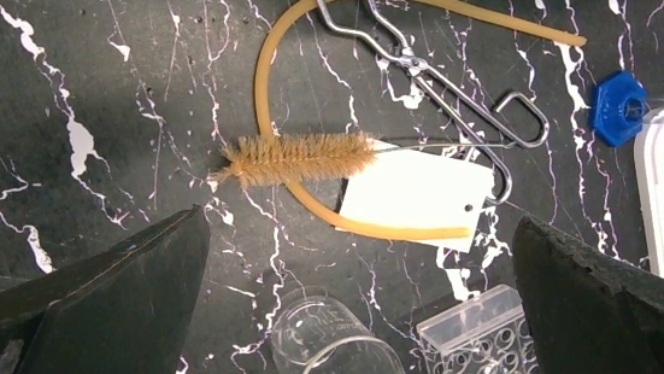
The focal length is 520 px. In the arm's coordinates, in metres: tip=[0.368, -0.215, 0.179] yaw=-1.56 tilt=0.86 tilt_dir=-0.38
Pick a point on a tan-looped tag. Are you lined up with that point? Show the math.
Tan-looped tag: at (418, 196)
Where the gripper would land if lowered straight down: (256, 167)
Offset right in the image ≈ 0.108 m
Offset up in the image ≈ -0.025 m
Image right, in the arm's axes = (cos(yaw), sin(yaw)) = (cos(-1.56), sin(-1.56)) = (0.011, -1.000)
Image up, in the arm's axes = (-sin(yaw), cos(yaw)) = (1.000, 0.011)
Move = offset right · image right + offset up · image up = 0.108 · (0.011, -1.000) + (-0.025) · (1.000, 0.011) = (-0.024, -0.108) m
Target = tip + move = (0.368, -0.215) + (-0.024, -0.108) = (0.344, -0.323) m
Length of the move = √((-0.024)² + (-0.108)²) = 0.111 m
Lined up (within 0.02 m)? 0.111 ≥ 0.02, so no
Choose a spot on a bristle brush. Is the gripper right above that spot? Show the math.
Bristle brush: at (298, 156)
Where the gripper would land if lowered straight down: (256, 167)
Offset right in the image ≈ 0.024 m
Offset up in the image ≈ 0.005 m
Image right, in the arm's axes = (cos(yaw), sin(yaw)) = (cos(-1.56), sin(-1.56)) = (0.011, -1.000)
Image up, in the arm's axes = (-sin(yaw), cos(yaw)) = (1.000, 0.011)
Move = offset right · image right + offset up · image up = 0.024 · (0.011, -1.000) + 0.005 · (1.000, 0.011) = (0.005, -0.024) m
Target = tip + move = (0.368, -0.215) + (0.005, -0.024) = (0.373, -0.239) m
Length of the move = √(0.005² + (-0.024)²) = 0.025 m
Lined up (within 0.02 m)? 0.025 ≥ 0.02, so no
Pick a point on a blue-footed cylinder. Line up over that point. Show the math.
Blue-footed cylinder: at (622, 107)
Where the gripper would land if lowered straight down: (256, 167)
Offset right in the image ≈ 0.275 m
Offset up in the image ≈ 0.032 m
Image right, in the arm's axes = (cos(yaw), sin(yaw)) = (cos(-1.56), sin(-1.56)) = (0.011, -1.000)
Image up, in the arm's axes = (-sin(yaw), cos(yaw)) = (1.000, 0.011)
Move = offset right · image right + offset up · image up = 0.275 · (0.011, -1.000) + 0.032 · (1.000, 0.011) = (0.035, -0.275) m
Target = tip + move = (0.368, -0.215) + (0.035, -0.275) = (0.403, -0.490) m
Length of the move = √(0.035² + (-0.275)²) = 0.277 m
Lined up to begin with (within 0.02 m)? 0.277 ≥ 0.02, so no
